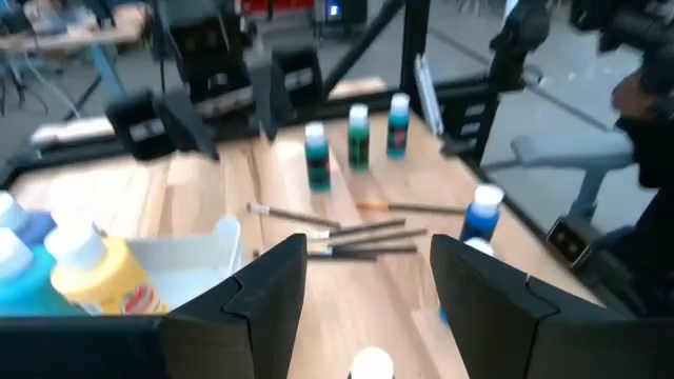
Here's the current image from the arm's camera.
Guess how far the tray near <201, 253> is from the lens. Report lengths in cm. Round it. The camera is 39 centimeters from the tray near <201, 253>.
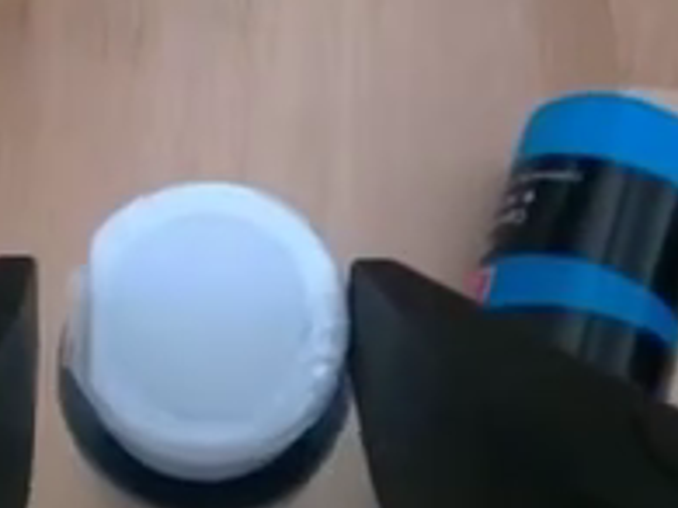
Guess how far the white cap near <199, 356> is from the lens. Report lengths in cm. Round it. The camera is 10 centimeters from the white cap near <199, 356>.
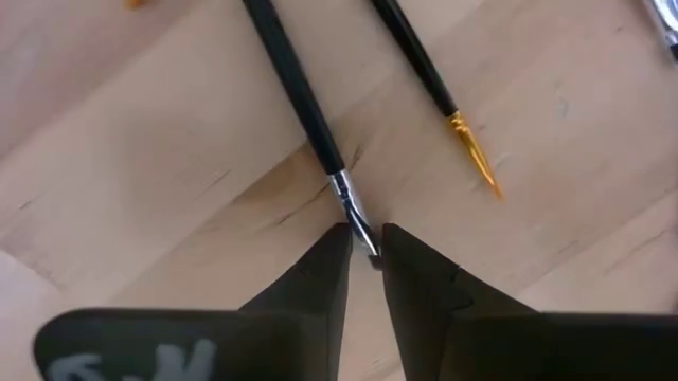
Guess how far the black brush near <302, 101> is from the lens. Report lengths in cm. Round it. The camera is 9 centimeters from the black brush near <302, 101>.
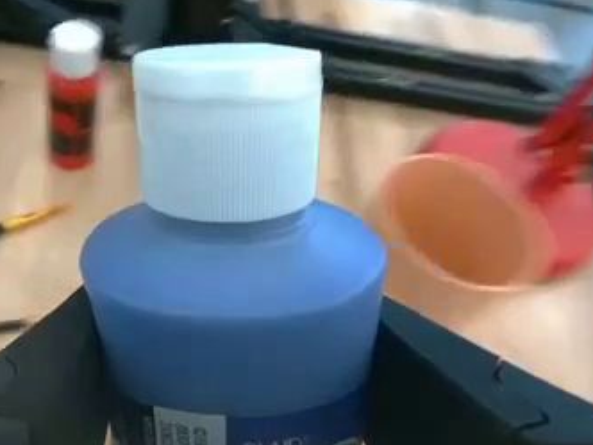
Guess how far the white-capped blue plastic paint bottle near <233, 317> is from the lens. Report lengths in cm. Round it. The camera is 7 centimeters from the white-capped blue plastic paint bottle near <233, 317>.
